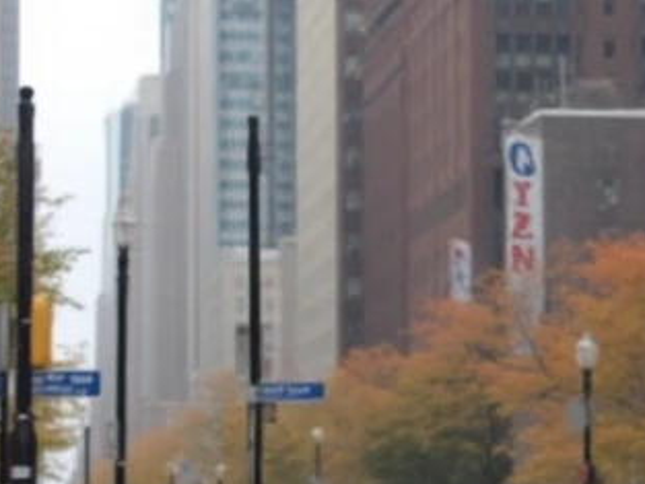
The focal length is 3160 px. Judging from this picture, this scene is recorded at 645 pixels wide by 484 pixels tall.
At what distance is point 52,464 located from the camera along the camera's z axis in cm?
7190

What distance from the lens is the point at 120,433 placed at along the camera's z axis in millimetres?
55974

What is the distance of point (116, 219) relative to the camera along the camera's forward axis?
159 ft

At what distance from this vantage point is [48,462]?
72.7 m

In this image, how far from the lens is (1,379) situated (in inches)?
1291

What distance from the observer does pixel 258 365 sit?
121ft
